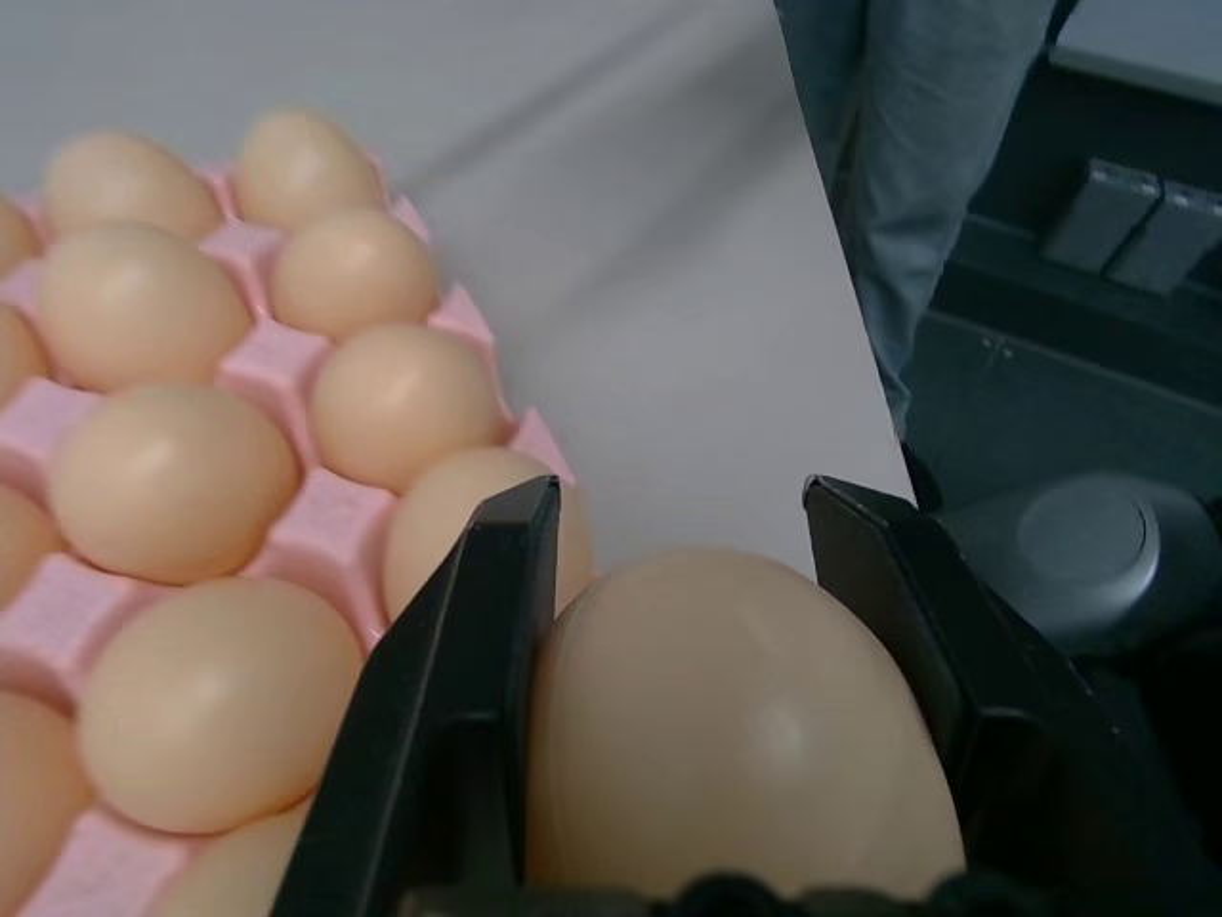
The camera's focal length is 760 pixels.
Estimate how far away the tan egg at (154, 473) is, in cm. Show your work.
Actual span ≈ 3.7 cm
Endpoints: (80, 423), (258, 542)
Span in pixels = √((258 - 80)² + (542 - 423)²) = 214 px
Depth = focal length · actual span / span in pixels = 760 · 3.7 / 214 = 13.1 cm
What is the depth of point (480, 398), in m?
0.156
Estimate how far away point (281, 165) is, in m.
0.202
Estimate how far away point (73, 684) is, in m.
0.120
